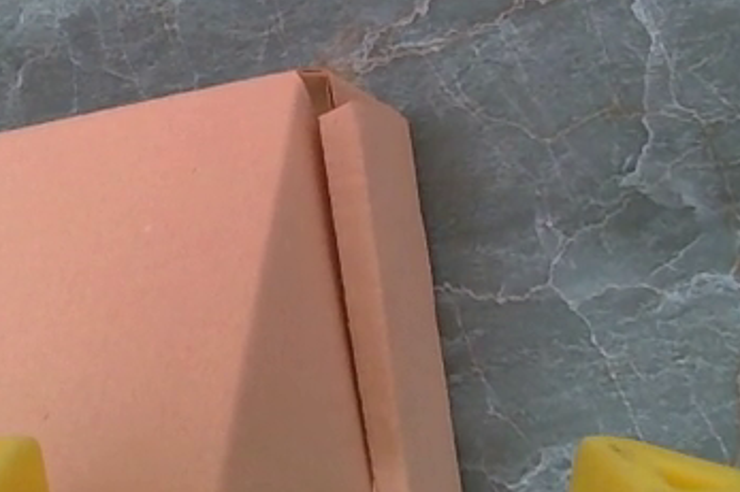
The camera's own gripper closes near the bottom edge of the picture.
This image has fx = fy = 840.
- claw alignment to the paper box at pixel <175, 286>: 0.018 metres to the left; 0.008 metres up
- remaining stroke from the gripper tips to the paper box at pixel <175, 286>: 0.026 metres
